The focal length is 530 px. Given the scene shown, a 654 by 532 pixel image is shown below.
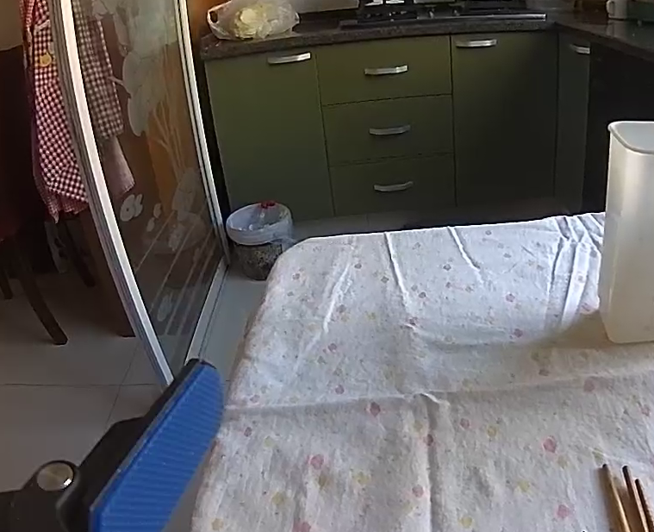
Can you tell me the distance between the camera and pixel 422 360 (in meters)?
0.387

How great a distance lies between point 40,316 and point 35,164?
23.84 inches

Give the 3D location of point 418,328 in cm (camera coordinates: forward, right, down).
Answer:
(42.0, 7.2, 5.0)

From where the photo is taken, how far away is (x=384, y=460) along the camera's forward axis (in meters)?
0.313

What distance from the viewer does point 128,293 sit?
46.06 inches

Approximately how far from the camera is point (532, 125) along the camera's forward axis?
6.074 feet

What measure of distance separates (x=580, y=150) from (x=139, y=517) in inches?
72.75

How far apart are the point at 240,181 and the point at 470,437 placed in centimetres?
179.5

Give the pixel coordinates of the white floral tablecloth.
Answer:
(413, 454)

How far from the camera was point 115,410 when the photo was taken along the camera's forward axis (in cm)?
143.7

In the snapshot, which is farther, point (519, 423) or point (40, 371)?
point (40, 371)

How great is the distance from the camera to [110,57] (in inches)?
44.26

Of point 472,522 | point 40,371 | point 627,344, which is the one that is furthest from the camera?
point 40,371

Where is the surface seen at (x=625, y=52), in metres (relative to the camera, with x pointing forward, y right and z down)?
(1.170, 0.781, -0.572)

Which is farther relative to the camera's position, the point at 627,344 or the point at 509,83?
the point at 509,83

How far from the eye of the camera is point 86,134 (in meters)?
0.993

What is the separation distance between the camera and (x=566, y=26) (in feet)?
5.065

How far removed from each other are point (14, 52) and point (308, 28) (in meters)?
1.068
